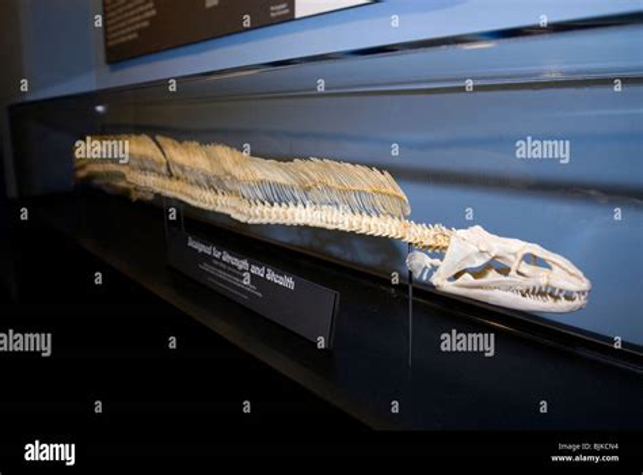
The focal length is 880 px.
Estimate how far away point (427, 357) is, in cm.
90.7
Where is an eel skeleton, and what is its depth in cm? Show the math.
Location: (345, 212)
Edge pixels: (76, 155), (589, 289)
Size in pixels = sqrt((589 - 76)**2 + (289 - 155)**2) = 530 px
Real size ~ 57.8 cm
Distance = focal length * real size / size in pixels = 880 * 57.8 / 530 = 96.0 cm
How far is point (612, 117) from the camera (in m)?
0.817
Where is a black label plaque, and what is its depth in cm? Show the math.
Location: (257, 285)
Edge pixels: (168, 242), (331, 322)
Size in pixels = sqrt((331 - 168)**2 + (322 - 242)**2) = 182 px
Real size ~ 20.2 cm
Distance = focal length * real size / size in pixels = 880 * 20.2 / 182 = 97.7 cm
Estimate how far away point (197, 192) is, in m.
1.143
